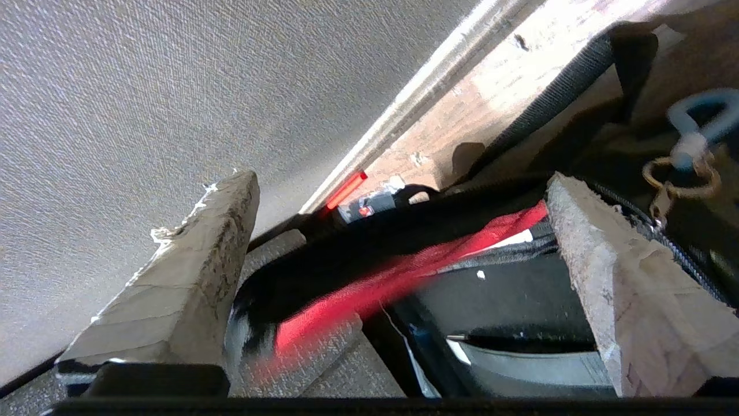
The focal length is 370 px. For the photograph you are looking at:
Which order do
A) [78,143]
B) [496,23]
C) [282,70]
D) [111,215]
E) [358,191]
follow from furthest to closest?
[358,191]
[496,23]
[111,215]
[282,70]
[78,143]

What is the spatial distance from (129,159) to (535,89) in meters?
0.32

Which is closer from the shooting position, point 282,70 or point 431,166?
point 282,70

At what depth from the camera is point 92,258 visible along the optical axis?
0.28 meters

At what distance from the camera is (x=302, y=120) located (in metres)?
0.27

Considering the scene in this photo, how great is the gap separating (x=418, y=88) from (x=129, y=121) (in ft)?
0.86

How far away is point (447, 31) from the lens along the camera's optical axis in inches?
10.90

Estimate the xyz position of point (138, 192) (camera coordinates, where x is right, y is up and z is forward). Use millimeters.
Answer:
(-138, 11, 220)

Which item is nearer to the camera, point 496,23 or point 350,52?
point 350,52

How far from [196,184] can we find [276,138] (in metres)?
0.06

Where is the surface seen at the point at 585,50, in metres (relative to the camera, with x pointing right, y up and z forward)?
(0.167, 0.125, 0.290)

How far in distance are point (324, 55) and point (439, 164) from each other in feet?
1.02

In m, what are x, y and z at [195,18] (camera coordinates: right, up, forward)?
(-0.059, 0.064, 0.123)

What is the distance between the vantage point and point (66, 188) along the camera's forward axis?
172 millimetres

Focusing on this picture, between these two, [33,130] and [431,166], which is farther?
[431,166]

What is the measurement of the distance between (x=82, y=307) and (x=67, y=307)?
3.8 cm

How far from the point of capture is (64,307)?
0.35 metres

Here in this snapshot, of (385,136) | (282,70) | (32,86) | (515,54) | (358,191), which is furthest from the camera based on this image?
(358,191)

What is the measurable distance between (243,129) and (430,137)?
294 mm

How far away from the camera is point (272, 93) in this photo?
0.670ft

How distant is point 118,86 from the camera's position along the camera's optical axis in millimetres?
131

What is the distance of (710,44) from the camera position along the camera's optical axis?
24.3 cm

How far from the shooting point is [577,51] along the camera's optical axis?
30.0cm
